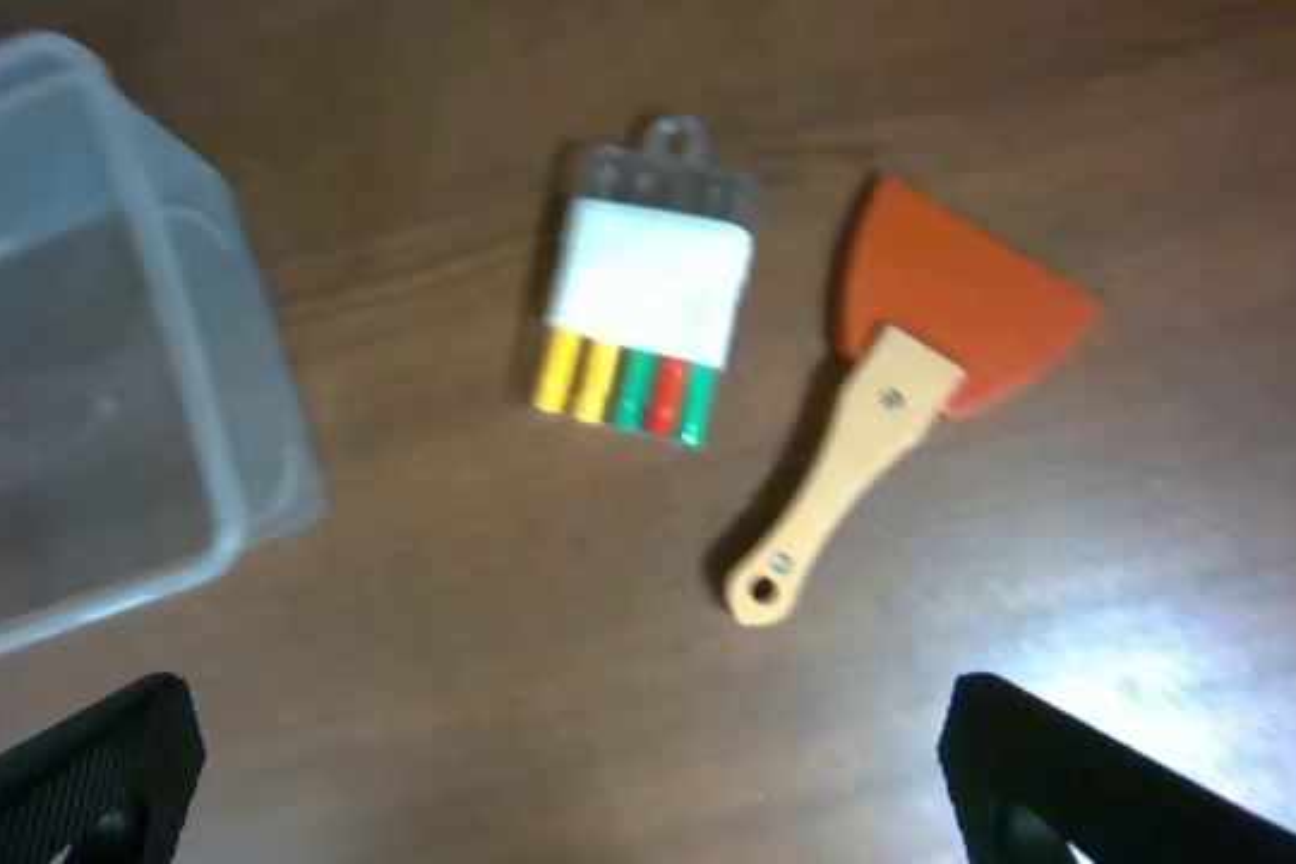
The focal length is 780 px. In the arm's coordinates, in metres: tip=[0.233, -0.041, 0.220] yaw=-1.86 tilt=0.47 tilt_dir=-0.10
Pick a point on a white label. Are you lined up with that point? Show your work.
White label: at (654, 262)
Where the gripper would land: (616, 528)
Gap right in the picture ≈ 0.015 m
Gap up in the picture ≈ 0.106 m
Picture right, in the arm's axes = (cos(yaw), sin(yaw)) = (cos(-1.86), sin(-1.86)) = (-0.285, -0.958)
Picture up, in the arm's axes = (-sin(yaw), cos(yaw)) = (0.958, -0.285)
Move = gap right × picture right + gap up × picture up = 0.015 × (-0.285, -0.958) + 0.106 × (0.958, -0.285) = (0.097, -0.045) m
Goal = tip + move = (0.233, -0.041) + (0.097, -0.045) = (0.330, -0.086) m
Length of the move = √(0.097² + (-0.045)²) = 0.107 m
Lined up (within 0.02 m)? 0.107 ≥ 0.02, so no
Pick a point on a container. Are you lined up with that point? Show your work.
Container: at (56, 447)
Where the gripper would land: (616, 528)
Gap right in the picture ≈ -0.257 m
Gap up in the picture ≈ 0.033 m
Picture right, in the arm's axes = (cos(yaw), sin(yaw)) = (cos(-1.86), sin(-1.86)) = (-0.285, -0.958)
Picture up, in the arm's axes = (-sin(yaw), cos(yaw)) = (0.958, -0.285)
Move = gap right × picture right + gap up × picture up = -0.257 × (-0.285, -0.958) + 0.033 × (0.958, -0.285) = (0.105, 0.237) m
Goal = tip + move = (0.233, -0.041) + (0.105, 0.237) = (0.338, 0.196) m
Length of the move = √(0.105² + 0.237²) = 0.259 m
Lined up (within 0.02 m)? 0.259 ≥ 0.02, so no
